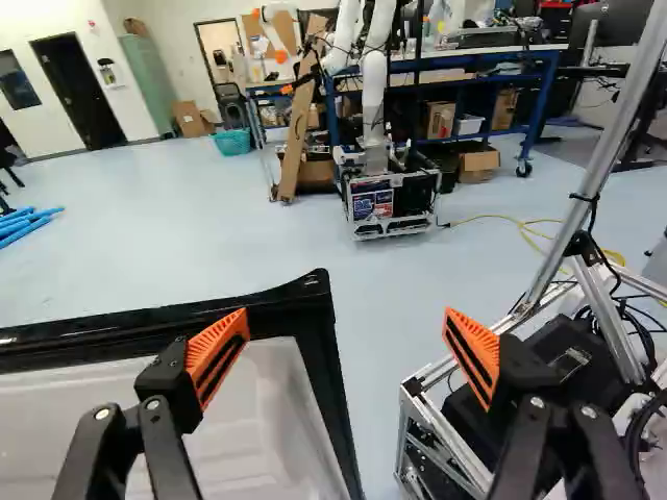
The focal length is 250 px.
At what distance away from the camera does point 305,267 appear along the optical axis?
1.504 m

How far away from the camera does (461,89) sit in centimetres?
195.3

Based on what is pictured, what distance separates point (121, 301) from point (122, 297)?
3.8cm

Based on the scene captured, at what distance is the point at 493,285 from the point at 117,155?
610.0cm

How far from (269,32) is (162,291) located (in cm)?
450.6

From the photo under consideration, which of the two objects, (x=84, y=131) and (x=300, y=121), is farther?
(x=84, y=131)

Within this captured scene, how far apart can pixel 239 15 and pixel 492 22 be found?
4524 millimetres

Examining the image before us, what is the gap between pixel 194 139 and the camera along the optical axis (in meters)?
5.039

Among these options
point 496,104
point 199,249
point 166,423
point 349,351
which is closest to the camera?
point 166,423

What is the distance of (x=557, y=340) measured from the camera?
17.25 inches

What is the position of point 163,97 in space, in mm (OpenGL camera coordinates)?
(-3535, 3202, -4772)

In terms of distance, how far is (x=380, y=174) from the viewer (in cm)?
148.2

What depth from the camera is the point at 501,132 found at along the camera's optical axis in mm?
2188

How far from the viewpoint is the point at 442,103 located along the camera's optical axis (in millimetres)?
1948

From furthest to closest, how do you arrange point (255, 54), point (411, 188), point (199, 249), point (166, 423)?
point (255, 54) → point (199, 249) → point (411, 188) → point (166, 423)

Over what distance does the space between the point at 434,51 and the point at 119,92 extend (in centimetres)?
563.2

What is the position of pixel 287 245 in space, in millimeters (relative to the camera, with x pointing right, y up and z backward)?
(-388, 106, -1704)

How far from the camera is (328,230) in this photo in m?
1.820

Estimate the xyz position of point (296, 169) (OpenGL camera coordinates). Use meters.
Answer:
(-0.404, 0.784, -2.126)

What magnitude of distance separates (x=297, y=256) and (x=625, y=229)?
2131 millimetres

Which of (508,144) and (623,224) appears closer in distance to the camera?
(623,224)

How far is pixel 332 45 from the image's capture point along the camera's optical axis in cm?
119.4

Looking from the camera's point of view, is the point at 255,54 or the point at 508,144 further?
the point at 255,54
